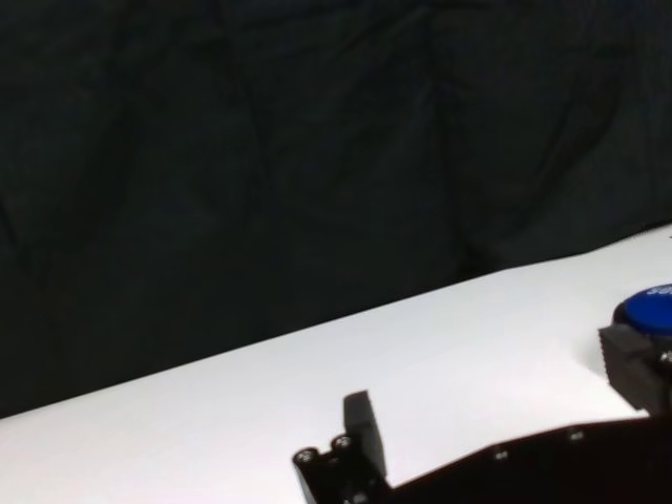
- Does the spot at pixel [539, 142] lie farther from the camera than the spot at pixel [236, 459]?
- yes
- How far is the spot at pixel [236, 459] from the spot at pixel [164, 328]? In cm, please.
- 19.3 centimeters
- How far is the spot at pixel [43, 363] from the spot at pixel [539, 142]? In cm, please.
- 47.4 centimeters
- How far would I have to move to get from the spot at pixel [130, 138] to the spot at pixel [313, 222] in a straight line? In cm, please.
- 16.4 centimeters
- I'd like the distance from the camera to the spot at pixel [130, 138]. In cm, please.
- 49.7 centimeters
- please estimate depth for the spot at pixel [313, 222]
In cm, please.
- 55.5 centimeters
- Say the depth of the spot at pixel [239, 176]. In cm, please.
- 52.4 centimeters
- depth from camera for the spot at pixel [164, 328]
In cm, please.
- 55.4 centimeters
